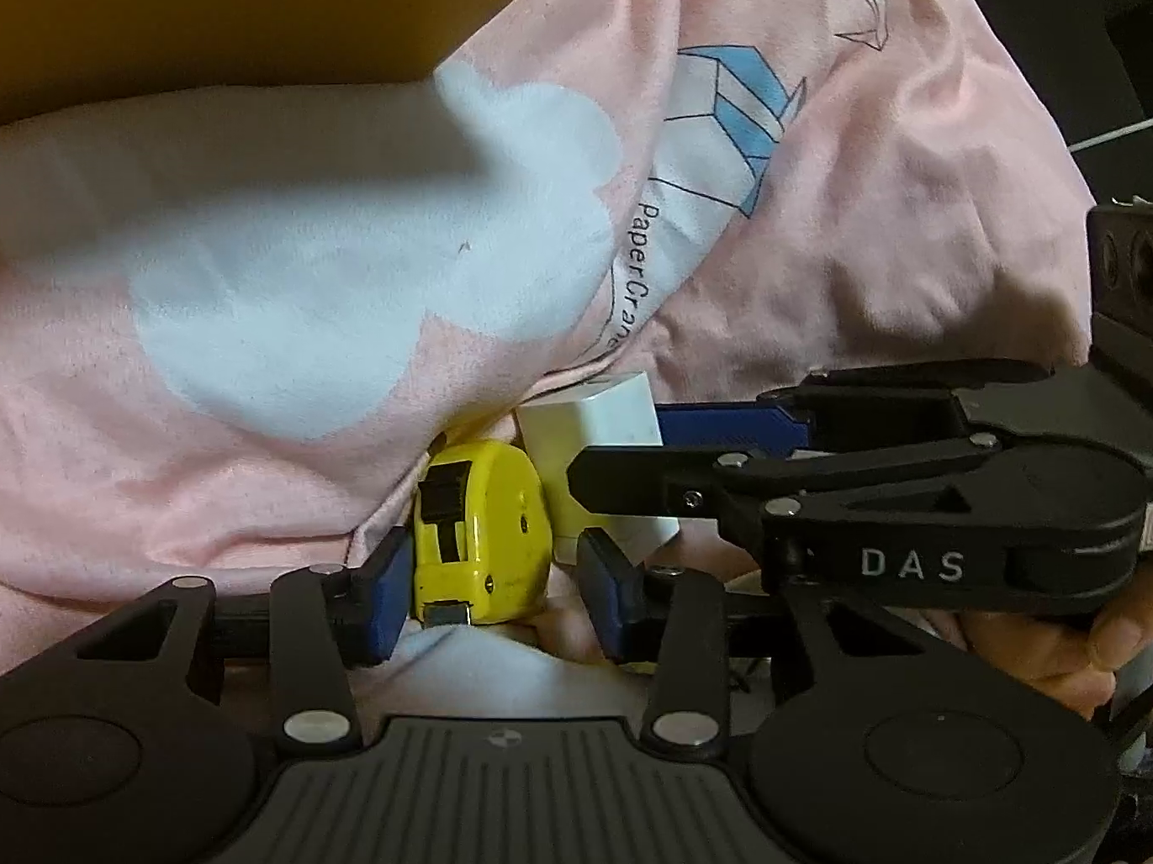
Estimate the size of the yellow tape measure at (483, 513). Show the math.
Actual span: about 3.7 cm
Endpoints: (483, 441), (483, 623)
Apparent span = 623 - 441 = 182 px
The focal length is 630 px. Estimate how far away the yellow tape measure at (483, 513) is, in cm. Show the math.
Distance from the camera = focal length * actual span / apparent span = 630 * 3.7 / 182 = 12.8 cm
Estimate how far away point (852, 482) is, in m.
0.092
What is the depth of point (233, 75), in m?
0.109
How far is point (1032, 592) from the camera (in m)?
0.066
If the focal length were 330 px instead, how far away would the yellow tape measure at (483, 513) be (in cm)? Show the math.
Distance from the camera = focal length * actual span / apparent span = 330 * 3.7 / 182 = 6.7 cm
